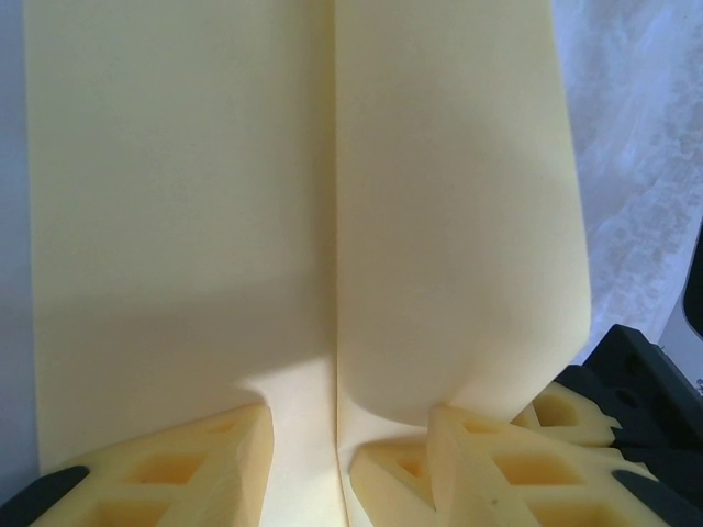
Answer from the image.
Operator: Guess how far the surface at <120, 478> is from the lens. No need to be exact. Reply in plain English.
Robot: Relative to the camera, the surface at <120, 478> sits at a depth of 6 cm.
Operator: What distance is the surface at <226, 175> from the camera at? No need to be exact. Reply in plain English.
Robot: The camera is separated from the surface at <226, 175> by 6 cm.
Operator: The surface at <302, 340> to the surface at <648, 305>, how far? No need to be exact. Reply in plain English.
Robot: A string stretched from the surface at <302, 340> to the surface at <648, 305> would measure 34 cm.
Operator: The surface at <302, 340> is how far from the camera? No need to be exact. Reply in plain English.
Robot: The range from the camera to the surface at <302, 340> is 9 cm.
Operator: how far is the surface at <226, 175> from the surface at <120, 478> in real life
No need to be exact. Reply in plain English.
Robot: A string stretched from the surface at <120, 478> to the surface at <226, 175> would measure 5 cm.
